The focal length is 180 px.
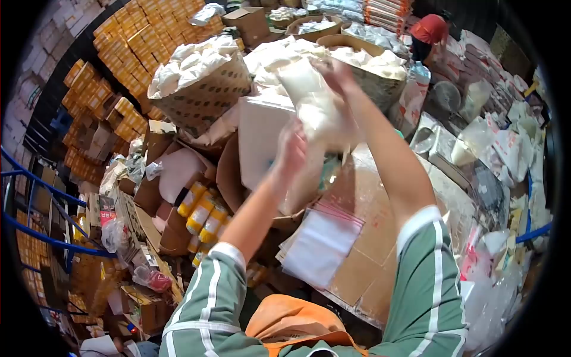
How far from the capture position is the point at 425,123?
0.86m

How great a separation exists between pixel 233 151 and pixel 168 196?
55.6 centimetres

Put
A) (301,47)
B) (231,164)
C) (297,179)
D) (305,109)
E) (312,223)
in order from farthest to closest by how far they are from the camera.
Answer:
(301,47) → (231,164) → (297,179) → (312,223) → (305,109)

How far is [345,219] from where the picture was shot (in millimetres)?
787

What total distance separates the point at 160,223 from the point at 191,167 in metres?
0.53

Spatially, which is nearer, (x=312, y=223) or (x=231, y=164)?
(x=312, y=223)

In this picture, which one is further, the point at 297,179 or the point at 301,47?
the point at 301,47

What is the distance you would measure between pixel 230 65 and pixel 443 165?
4.349ft

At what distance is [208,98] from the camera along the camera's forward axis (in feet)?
3.08

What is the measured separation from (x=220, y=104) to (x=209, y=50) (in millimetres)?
384

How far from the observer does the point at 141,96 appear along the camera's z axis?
1.99m

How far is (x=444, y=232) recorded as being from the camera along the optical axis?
0.16 metres

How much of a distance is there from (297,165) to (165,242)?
103.3cm

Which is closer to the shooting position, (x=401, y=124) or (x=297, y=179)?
(x=297, y=179)

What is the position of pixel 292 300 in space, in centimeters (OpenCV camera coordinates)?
(5.4, 53.4, 59.6)

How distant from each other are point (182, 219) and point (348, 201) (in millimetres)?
1022

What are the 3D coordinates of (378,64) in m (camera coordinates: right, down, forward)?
(0.862, -0.904, 1.227)

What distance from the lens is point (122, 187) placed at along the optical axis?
1070 mm

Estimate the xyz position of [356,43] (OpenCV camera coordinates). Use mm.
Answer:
(718, -1161, 1300)

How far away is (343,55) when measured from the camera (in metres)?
1.37

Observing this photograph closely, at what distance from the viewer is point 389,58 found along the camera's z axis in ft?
3.68

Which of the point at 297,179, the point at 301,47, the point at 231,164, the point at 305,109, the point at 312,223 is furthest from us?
the point at 301,47

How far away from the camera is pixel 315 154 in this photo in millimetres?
905
